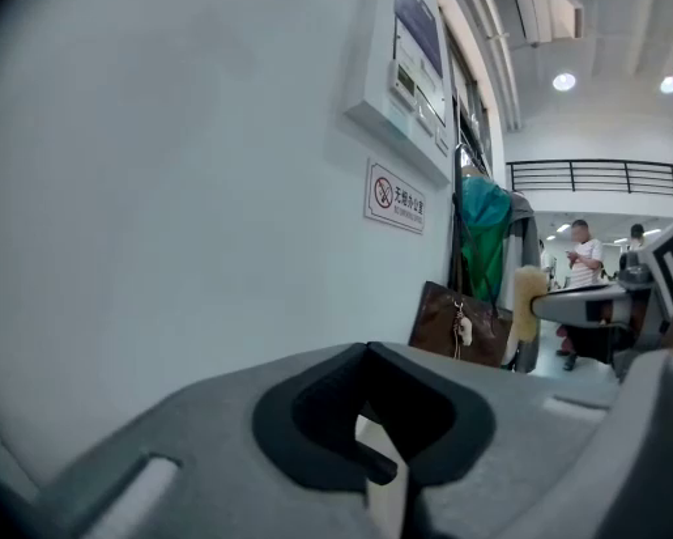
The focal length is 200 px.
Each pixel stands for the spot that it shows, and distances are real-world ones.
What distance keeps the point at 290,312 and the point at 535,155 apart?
21.090ft

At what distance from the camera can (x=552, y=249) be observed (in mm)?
3268

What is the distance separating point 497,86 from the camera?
7.624 feet

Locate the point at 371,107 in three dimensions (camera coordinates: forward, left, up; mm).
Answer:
(262, -51, 268)

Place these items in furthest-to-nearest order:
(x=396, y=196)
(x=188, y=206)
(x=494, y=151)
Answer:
(x=494, y=151), (x=396, y=196), (x=188, y=206)

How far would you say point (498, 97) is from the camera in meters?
2.555

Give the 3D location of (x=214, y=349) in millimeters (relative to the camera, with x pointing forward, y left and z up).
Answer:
(210, 141, -93)

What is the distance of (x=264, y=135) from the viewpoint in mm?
209

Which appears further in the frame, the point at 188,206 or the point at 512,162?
the point at 512,162

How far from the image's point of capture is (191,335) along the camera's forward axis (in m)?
0.191

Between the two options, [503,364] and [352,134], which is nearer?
[352,134]

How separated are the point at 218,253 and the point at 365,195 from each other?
0.836ft

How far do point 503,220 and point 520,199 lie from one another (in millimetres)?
131

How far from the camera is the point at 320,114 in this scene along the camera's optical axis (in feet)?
0.829

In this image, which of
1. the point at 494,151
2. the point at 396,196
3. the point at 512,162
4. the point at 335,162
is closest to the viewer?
the point at 335,162

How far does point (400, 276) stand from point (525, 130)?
6591 mm

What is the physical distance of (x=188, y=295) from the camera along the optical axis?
0.187 metres

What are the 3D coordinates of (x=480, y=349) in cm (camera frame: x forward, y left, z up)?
(46.2, -40.2, -24.4)

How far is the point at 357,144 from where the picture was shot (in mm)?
312

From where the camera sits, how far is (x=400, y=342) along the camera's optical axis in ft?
1.609

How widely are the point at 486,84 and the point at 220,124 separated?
5.104 metres

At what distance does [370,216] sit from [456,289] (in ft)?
1.316

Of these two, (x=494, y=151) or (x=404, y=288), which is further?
(x=494, y=151)
